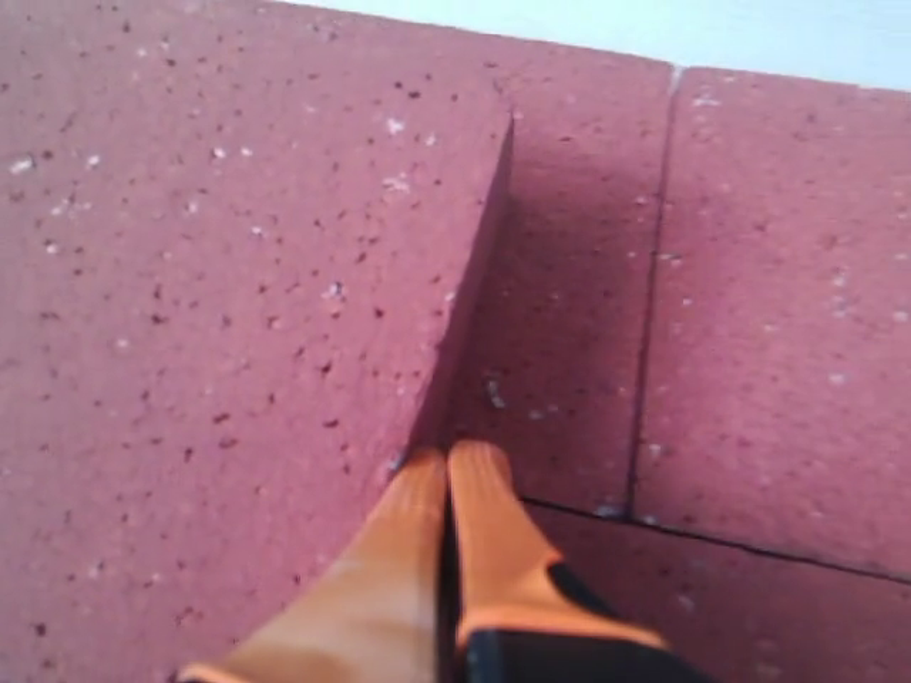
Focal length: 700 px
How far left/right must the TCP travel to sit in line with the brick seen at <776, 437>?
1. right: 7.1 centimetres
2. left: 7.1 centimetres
1.

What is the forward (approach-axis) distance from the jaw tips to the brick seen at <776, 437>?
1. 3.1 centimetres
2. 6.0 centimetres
1.

